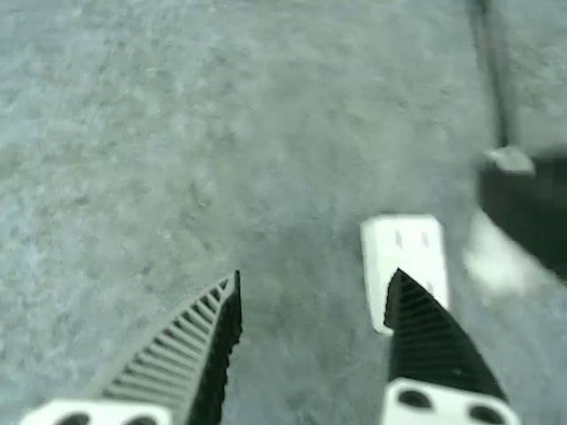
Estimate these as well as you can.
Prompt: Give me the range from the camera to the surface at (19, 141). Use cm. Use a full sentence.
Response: The surface at (19, 141) appears at a camera distance of 18.0 cm.

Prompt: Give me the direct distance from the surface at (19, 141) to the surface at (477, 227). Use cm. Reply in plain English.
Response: Straight-line distance, the surface at (19, 141) to the surface at (477, 227): 22.1 cm.

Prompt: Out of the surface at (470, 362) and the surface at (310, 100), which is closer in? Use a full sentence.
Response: From the camera's viewpoint, the closer of the surface at (470, 362) and the surface at (310, 100) is the surface at (470, 362).

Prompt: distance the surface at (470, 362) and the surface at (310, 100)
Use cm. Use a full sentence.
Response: The surface at (310, 100) lies at a distance from the surface at (470, 362) of about 15.6 cm.

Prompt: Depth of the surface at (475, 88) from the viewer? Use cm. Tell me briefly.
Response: The surface at (475, 88) is at a depth of 23.0 cm.

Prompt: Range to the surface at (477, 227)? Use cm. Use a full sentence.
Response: Measured from the camera, the surface at (477, 227) is 20.3 cm away.

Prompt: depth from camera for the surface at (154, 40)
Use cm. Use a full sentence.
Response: The distance between the camera and the surface at (154, 40) comes out to 20.7 cm.

